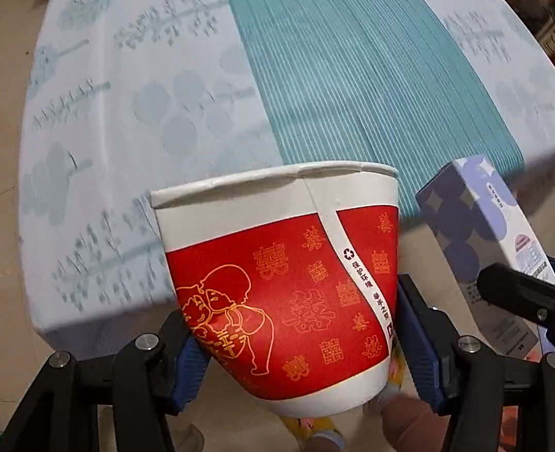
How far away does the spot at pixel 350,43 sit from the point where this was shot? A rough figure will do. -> Estimated at 26 centimeters.
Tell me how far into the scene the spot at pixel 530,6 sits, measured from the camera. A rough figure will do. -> Roughly 87 centimeters.
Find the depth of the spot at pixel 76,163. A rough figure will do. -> Depth: 23 centimeters.
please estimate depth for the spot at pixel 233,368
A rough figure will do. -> The camera is 9 centimeters from the spot at pixel 233,368.
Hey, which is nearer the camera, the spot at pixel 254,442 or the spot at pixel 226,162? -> The spot at pixel 226,162 is the nearer one.
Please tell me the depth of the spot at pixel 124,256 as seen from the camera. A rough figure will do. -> The depth is 21 centimeters.
